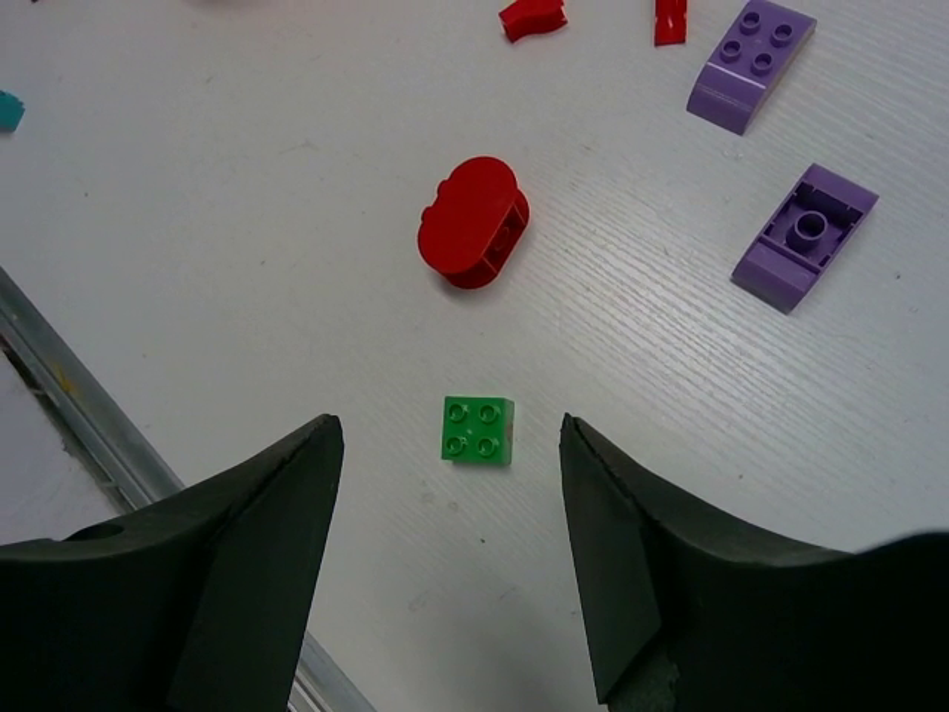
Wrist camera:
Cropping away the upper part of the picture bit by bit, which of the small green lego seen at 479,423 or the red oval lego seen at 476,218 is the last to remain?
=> the small green lego
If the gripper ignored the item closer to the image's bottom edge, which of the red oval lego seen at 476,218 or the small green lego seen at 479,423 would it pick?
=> the red oval lego
